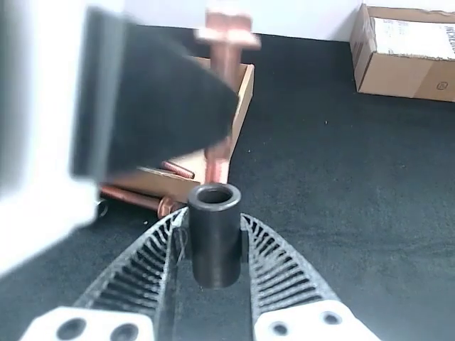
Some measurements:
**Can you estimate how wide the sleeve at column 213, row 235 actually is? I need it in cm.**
2.0 centimetres

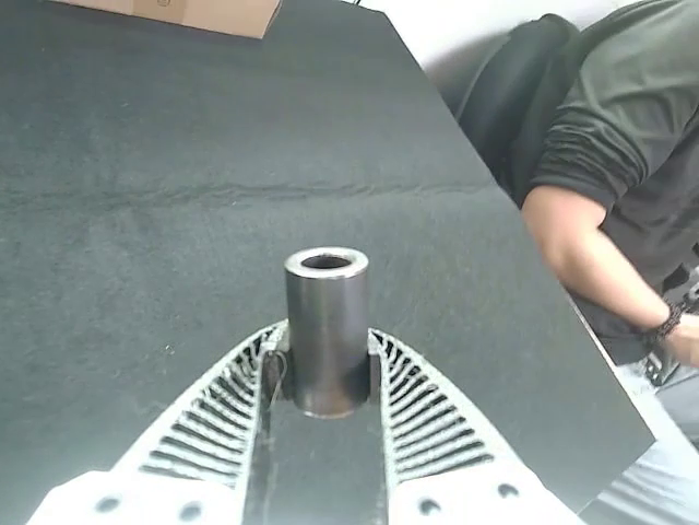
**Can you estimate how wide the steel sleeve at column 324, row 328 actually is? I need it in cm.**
1.9 centimetres

